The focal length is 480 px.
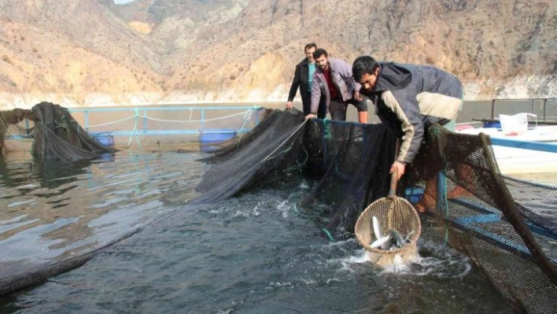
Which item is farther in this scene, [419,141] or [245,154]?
[245,154]

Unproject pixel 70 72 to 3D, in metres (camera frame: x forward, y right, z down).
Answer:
(79.75, -34.90, -14.25)

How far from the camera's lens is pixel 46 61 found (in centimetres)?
7825

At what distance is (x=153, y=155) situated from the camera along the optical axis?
1278cm

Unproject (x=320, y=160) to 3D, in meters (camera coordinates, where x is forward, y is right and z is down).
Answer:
(7.31, 0.65, 0.06)

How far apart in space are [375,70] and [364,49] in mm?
75051

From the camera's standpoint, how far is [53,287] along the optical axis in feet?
13.4

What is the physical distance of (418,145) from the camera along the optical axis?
3.98 metres

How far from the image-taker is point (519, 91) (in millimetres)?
59344

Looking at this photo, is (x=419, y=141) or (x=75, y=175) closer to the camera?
(x=419, y=141)

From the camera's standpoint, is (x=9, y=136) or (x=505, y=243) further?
(x=9, y=136)

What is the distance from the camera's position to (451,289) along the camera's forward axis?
12.5ft

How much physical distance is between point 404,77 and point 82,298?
3.23 metres

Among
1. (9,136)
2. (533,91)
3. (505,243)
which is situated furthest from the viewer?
(533,91)

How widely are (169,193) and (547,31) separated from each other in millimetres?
66054

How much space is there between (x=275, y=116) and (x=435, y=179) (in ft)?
15.7

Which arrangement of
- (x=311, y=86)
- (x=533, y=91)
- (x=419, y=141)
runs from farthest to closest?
(x=533, y=91), (x=311, y=86), (x=419, y=141)

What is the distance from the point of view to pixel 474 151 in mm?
3449

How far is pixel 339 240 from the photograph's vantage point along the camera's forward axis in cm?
488

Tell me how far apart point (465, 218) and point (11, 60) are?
7937 centimetres

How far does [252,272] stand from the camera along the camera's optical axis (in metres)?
4.30

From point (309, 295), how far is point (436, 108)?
6.33ft

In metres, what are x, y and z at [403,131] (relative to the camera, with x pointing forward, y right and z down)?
(3.96, 1.04, -0.22)
